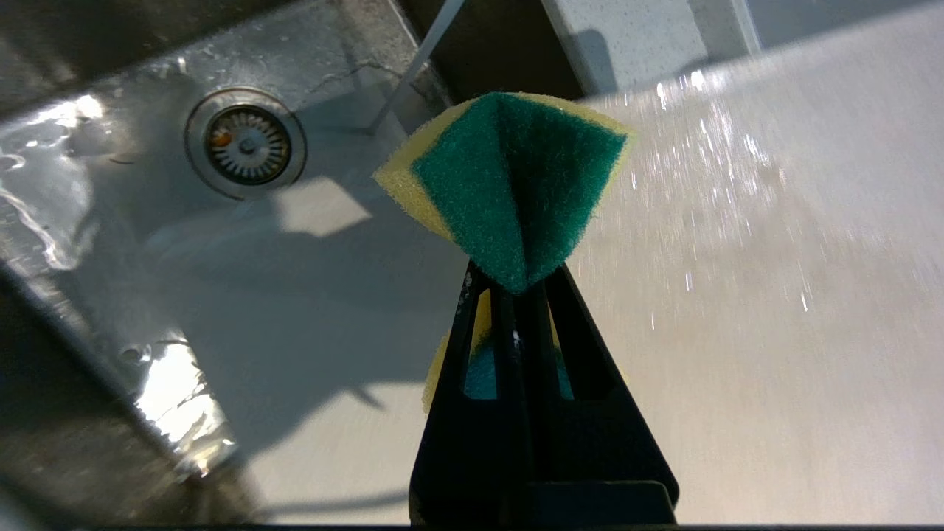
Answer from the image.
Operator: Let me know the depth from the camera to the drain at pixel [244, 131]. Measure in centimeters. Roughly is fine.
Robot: Along the camera's viewing axis, the drain at pixel [244, 131] is 52 cm out.
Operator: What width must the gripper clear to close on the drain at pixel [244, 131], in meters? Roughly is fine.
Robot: A gripper closing on the drain at pixel [244, 131] needs an opening of about 0.12 m.
